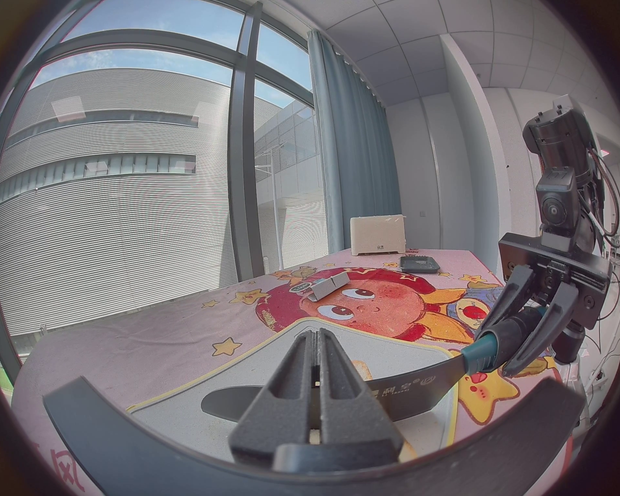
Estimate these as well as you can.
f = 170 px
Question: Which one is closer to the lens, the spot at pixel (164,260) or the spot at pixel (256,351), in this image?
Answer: the spot at pixel (256,351)

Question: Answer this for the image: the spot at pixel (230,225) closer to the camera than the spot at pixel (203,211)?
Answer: no

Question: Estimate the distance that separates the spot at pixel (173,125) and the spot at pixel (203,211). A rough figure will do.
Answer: 45 centimeters

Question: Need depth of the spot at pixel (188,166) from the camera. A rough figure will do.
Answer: 64 centimeters

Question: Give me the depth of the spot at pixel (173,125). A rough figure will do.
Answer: 55 centimeters

